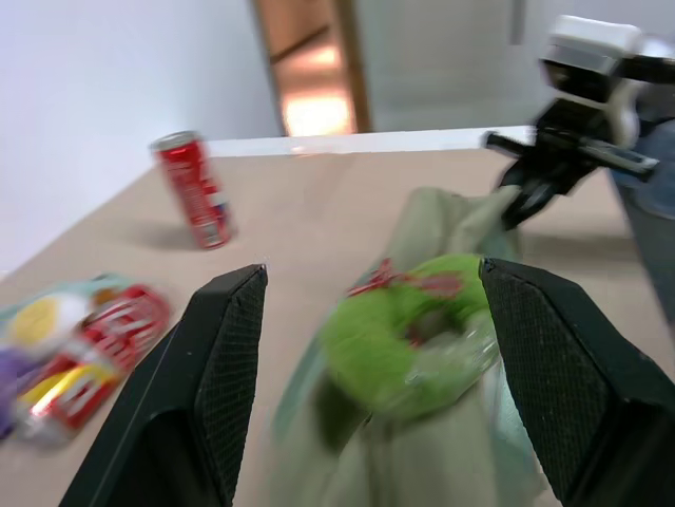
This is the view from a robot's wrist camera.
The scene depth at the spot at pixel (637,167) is 26.1 centimeters.
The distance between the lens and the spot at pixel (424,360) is 15.3 centimeters.
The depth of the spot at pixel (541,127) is 28.9 centimeters.
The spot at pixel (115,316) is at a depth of 37.0 centimeters.
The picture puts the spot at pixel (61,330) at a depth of 35.1 centimeters.
